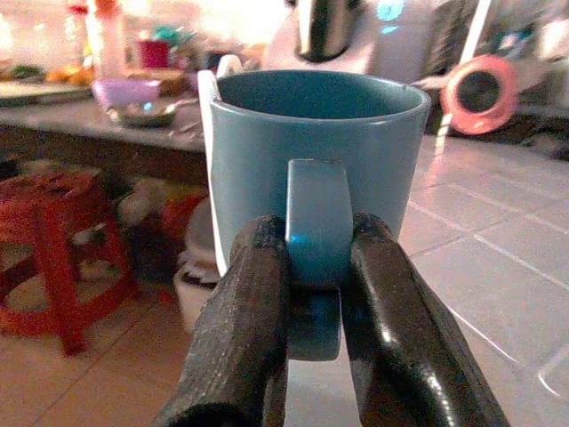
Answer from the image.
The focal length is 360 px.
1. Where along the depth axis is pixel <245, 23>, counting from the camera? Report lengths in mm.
Roughly 1065 mm.
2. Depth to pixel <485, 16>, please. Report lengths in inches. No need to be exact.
30 in, roughly.
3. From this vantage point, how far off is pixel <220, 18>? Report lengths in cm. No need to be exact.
That's 108 cm.
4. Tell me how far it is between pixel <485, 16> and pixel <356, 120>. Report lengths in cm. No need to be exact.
Best guess: 89 cm.
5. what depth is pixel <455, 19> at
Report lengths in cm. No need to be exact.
86 cm.
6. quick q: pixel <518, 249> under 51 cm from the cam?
yes
